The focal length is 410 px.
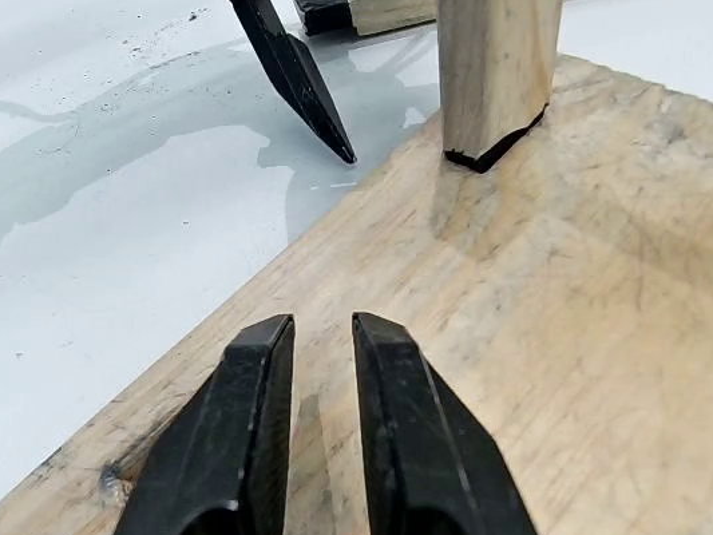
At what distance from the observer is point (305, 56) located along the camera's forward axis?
178 millimetres

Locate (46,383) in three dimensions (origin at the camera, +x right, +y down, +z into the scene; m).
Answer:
(-0.119, 0.044, 0.145)

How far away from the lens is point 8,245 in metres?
0.190

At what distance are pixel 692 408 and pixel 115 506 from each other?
151mm

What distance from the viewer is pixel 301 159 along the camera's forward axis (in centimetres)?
19.7

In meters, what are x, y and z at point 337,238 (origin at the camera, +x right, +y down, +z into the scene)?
(-0.007, -0.010, 0.144)

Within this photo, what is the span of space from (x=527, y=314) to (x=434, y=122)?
91mm

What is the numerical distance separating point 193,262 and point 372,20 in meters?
0.165

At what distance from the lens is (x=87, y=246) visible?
18.3cm

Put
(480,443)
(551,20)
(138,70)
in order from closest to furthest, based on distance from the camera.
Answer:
(480,443), (551,20), (138,70)

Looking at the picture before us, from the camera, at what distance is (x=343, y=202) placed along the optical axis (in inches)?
6.20

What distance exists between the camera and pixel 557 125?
0.163 m

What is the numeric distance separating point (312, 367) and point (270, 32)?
13.9cm

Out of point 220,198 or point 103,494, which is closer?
point 103,494

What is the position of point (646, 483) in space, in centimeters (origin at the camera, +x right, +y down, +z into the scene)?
(6.9, 5.2, 9.8)

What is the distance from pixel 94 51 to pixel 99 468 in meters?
0.296

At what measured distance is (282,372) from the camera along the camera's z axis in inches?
3.12

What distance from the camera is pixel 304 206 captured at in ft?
0.586

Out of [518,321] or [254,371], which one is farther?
[518,321]

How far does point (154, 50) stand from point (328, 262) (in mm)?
235

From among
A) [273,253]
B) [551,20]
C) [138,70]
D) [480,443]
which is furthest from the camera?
[138,70]

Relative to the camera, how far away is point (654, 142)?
0.501 ft

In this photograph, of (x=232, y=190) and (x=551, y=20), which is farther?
(x=232, y=190)
